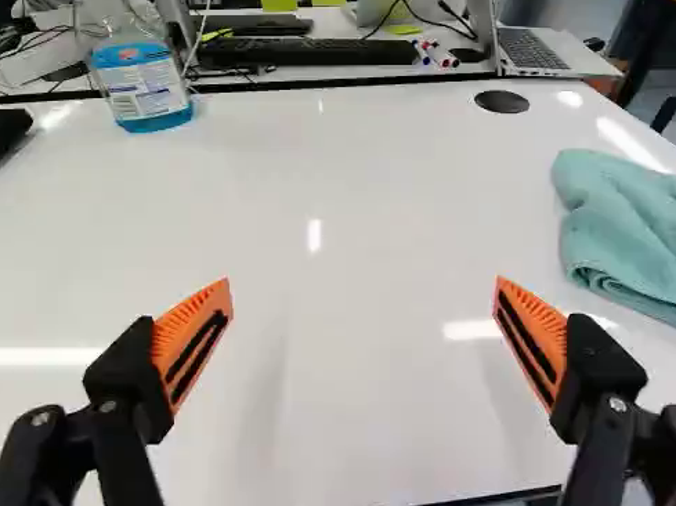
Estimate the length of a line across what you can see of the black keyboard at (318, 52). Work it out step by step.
Real size ≈ 43.1 cm
Endpoints: (199, 52), (415, 52)
Size in pixels = 415 - 199 = 216 px
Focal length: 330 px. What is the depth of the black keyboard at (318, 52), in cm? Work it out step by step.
Depth = focal length · real size / size in pixels = 330 · 43.1 / 216 = 65.8 cm
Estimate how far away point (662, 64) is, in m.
2.236
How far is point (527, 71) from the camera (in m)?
0.619
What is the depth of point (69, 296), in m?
0.266
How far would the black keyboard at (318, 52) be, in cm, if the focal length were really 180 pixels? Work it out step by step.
Depth = focal length · real size / size in pixels = 180 · 43.1 / 216 = 35.9 cm
